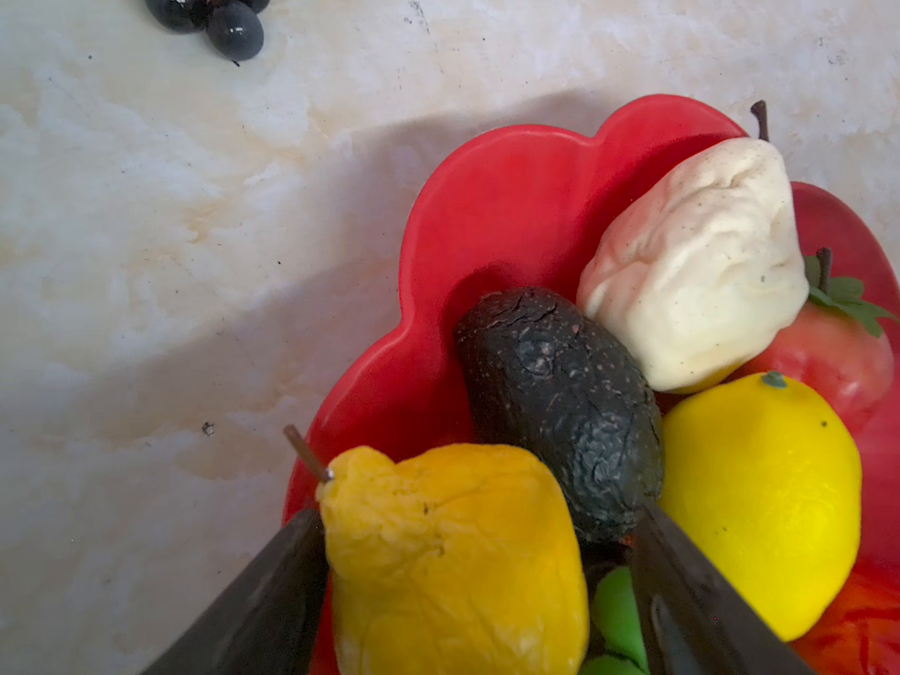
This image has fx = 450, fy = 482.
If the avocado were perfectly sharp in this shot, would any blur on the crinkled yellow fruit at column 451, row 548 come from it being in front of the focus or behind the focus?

in front of the focus

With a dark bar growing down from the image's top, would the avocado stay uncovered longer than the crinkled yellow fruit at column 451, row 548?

no

